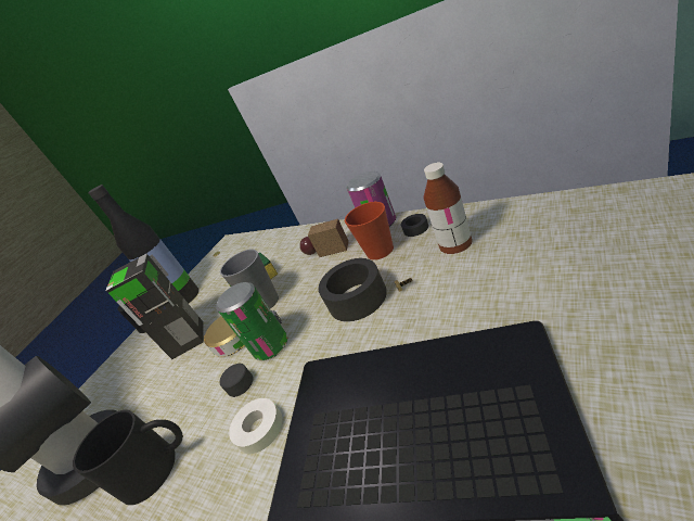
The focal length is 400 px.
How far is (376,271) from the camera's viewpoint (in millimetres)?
645

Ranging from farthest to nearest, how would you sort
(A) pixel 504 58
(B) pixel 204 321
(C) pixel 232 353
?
(A) pixel 504 58 → (B) pixel 204 321 → (C) pixel 232 353

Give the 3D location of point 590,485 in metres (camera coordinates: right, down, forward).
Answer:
(0.211, 0.195, 0.343)

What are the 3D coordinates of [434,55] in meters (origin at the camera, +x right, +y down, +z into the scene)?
(0.207, -0.486, 0.940)

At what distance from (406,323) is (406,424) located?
0.564ft

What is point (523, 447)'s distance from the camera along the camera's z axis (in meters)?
0.386

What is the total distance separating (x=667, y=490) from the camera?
33.0 centimetres

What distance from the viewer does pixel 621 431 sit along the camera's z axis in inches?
14.82

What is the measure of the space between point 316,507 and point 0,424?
0.415 metres

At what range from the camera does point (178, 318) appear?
2.376 feet

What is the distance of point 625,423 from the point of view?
0.380 metres

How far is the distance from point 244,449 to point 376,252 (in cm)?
39.6

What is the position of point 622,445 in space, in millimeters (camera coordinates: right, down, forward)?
(256, 171, 367)

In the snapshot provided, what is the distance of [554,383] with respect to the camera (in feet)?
1.394

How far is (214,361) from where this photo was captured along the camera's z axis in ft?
2.304

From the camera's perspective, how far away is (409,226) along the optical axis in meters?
0.772

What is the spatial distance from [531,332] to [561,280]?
0.111 metres

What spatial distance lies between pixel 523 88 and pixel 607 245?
1.694ft

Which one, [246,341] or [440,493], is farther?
[246,341]

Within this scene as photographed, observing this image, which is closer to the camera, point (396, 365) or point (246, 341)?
point (396, 365)

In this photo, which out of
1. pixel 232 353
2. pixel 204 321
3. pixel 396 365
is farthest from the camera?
pixel 204 321

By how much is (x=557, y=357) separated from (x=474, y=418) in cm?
12.6

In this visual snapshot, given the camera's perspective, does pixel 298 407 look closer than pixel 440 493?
No
